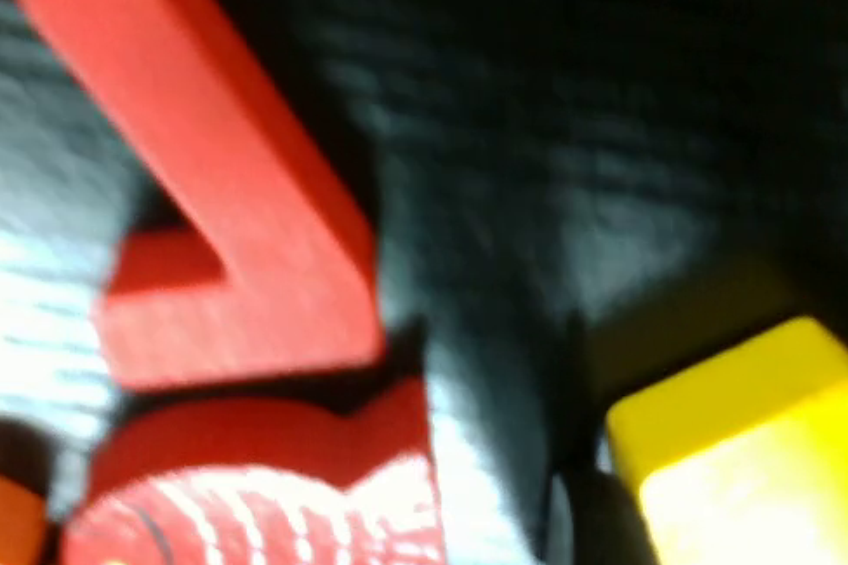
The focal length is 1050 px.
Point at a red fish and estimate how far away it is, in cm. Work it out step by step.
Pixel: (263, 539)
Edge pixels: (61, 537), (437, 493)
Size in pixels = sqrt((437 - 61)**2 + (537 - 493)**2) = 379 px
Actual size ~ 3.9 cm
Depth = focal length * actual size / size in pixels = 1050 * 3.9 / 379 = 10.8 cm
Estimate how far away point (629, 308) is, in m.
0.108
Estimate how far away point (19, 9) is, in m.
0.091
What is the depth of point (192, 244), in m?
0.098
